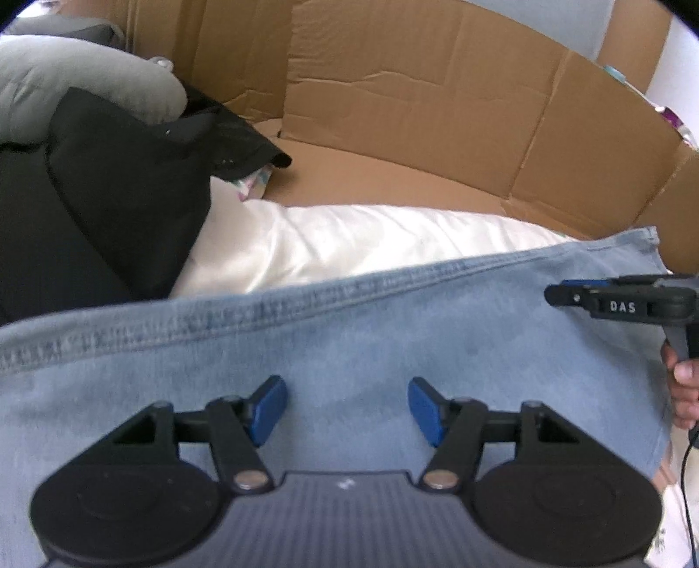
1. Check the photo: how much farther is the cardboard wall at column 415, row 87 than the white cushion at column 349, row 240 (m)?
0.091 m
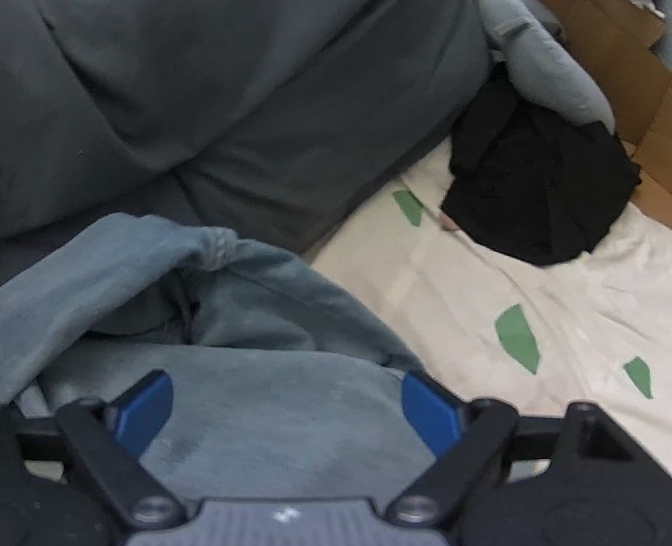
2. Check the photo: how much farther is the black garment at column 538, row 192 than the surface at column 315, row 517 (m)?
0.442 m
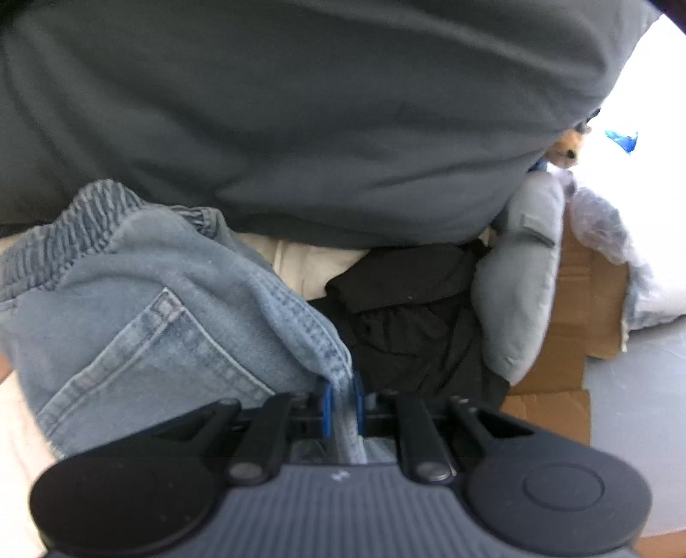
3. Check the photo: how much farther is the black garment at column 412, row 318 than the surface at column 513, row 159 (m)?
0.088 m
